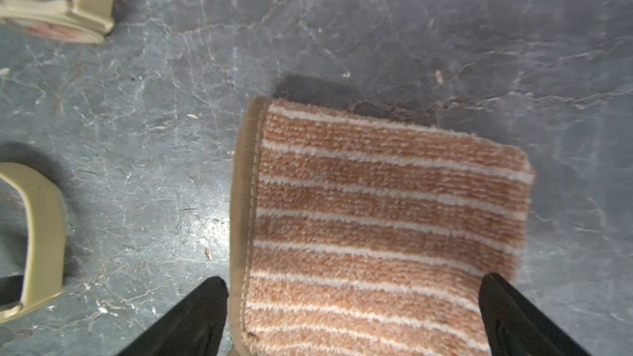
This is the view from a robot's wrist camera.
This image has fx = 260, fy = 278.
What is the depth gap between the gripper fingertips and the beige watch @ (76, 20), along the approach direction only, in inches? roughly 2.0 in
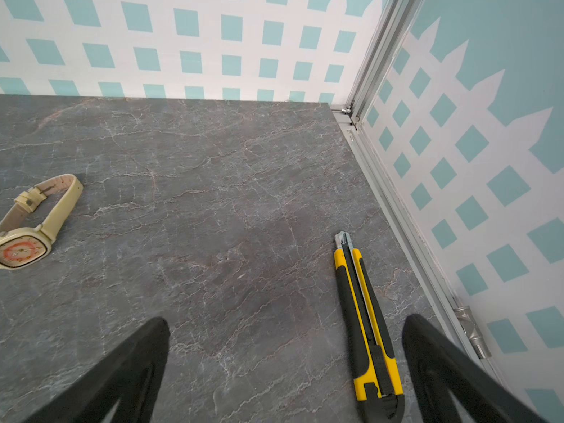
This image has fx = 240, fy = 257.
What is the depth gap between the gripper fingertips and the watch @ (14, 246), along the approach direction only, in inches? roughly 3.9 in
